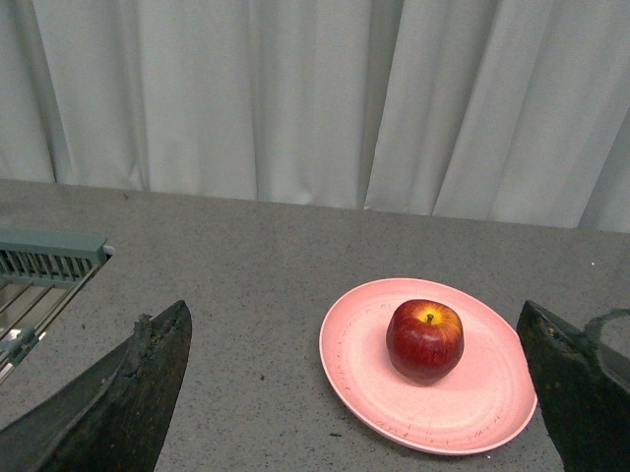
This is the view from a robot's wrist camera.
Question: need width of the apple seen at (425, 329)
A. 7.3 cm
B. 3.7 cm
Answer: A

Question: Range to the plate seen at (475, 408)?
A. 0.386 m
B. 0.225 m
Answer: A

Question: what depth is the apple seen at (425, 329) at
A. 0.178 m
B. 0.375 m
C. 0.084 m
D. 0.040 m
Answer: B

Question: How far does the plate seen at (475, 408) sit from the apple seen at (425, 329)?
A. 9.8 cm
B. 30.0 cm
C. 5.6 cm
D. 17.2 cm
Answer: A

